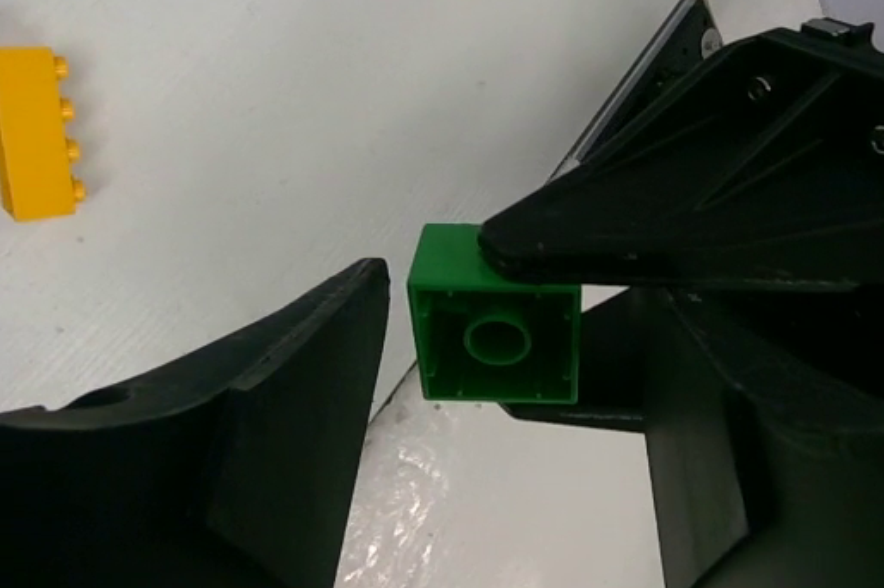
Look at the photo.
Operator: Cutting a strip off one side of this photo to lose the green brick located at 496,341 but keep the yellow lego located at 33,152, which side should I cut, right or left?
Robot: Right.
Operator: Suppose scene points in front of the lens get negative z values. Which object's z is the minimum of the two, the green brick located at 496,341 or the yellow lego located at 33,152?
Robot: The yellow lego.
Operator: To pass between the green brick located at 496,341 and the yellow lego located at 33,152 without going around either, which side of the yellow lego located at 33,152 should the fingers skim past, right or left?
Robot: Right.
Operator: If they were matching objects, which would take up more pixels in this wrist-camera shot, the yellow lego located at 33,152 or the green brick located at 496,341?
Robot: The green brick.
